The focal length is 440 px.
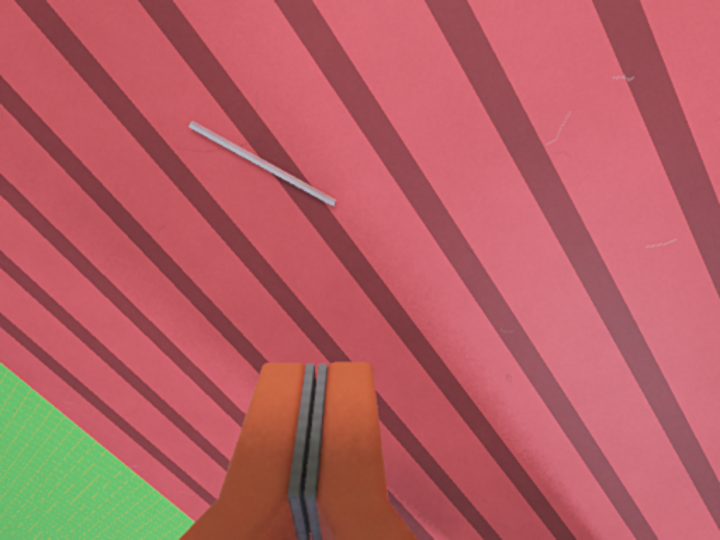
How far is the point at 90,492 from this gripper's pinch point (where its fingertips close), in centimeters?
34.9

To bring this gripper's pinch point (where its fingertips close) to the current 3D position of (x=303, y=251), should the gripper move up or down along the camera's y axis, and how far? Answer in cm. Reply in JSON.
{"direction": "up", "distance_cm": 3.3}

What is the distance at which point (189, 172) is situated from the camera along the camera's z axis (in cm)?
18.5

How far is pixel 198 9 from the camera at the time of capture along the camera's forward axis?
153 millimetres

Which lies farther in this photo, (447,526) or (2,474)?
(2,474)

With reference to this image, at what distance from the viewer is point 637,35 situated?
0.442 ft

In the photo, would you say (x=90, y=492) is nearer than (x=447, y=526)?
No

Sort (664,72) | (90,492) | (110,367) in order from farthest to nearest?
(90,492)
(110,367)
(664,72)

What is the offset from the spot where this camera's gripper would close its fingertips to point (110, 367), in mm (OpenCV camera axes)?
(-137, 32, 166)

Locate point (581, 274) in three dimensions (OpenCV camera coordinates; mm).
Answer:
(88, 2, 177)

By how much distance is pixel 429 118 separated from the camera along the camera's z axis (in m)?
0.16

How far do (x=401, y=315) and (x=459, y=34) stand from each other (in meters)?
0.11

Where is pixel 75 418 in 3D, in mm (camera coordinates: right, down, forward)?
(-186, 97, 289)

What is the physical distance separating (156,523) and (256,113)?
0.33m

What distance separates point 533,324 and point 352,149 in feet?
0.35

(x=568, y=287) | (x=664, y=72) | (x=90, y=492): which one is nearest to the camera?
(x=664, y=72)

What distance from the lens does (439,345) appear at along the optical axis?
207mm

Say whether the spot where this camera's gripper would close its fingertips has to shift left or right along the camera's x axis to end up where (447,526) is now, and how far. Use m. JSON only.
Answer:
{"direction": "right", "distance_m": 0.063}

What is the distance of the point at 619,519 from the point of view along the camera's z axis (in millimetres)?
245

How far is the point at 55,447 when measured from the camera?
1.035ft

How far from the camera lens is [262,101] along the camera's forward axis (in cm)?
16.5

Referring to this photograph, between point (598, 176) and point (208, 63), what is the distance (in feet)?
0.48

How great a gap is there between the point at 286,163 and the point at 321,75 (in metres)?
0.04

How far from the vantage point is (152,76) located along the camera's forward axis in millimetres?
167

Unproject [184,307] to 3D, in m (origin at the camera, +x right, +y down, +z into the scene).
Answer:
(-0.088, 0.019, 0.223)

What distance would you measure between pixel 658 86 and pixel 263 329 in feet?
0.61
